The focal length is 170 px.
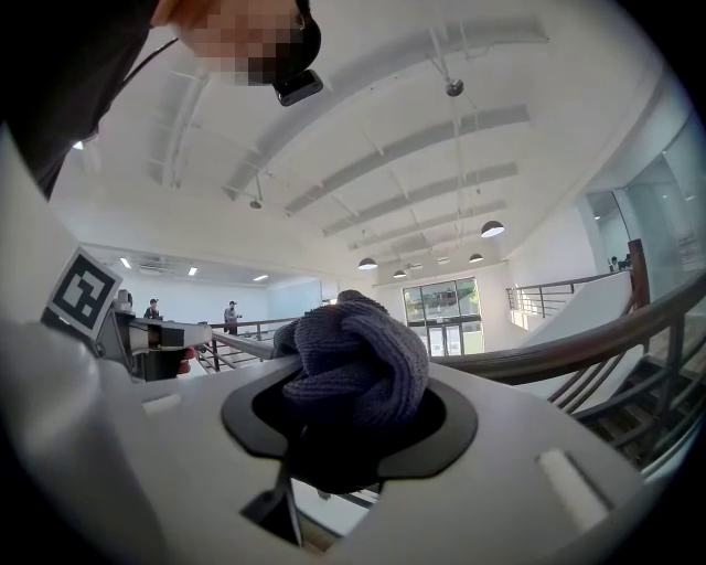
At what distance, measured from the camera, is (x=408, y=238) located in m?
5.572

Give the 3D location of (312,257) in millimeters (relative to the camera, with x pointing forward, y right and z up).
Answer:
(4544, -1073, 552)

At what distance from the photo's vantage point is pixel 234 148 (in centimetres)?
178.7

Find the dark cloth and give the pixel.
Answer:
[356, 359]

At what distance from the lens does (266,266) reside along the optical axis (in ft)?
10.898

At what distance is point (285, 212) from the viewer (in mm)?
3818

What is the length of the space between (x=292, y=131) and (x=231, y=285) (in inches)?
254.11

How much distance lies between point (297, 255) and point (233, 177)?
89.50 inches

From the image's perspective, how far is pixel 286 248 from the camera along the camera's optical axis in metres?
3.824

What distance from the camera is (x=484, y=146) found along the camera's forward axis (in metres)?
1.987

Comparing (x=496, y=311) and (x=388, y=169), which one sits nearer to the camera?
(x=388, y=169)

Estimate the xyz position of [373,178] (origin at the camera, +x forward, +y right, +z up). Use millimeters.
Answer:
(3009, 435, 1967)

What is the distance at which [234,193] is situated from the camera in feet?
8.553

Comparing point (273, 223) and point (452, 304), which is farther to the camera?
point (452, 304)

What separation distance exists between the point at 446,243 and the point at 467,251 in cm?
93.1

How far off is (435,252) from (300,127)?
5.996 meters

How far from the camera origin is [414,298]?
6987 mm

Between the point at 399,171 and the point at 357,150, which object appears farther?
the point at 399,171
